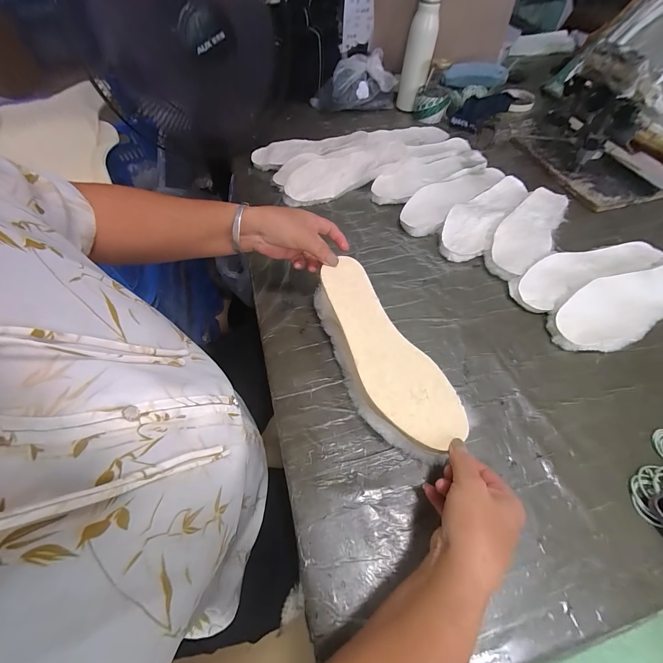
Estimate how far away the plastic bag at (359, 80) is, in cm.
85.9
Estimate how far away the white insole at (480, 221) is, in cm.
58.4
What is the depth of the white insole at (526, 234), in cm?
55.5
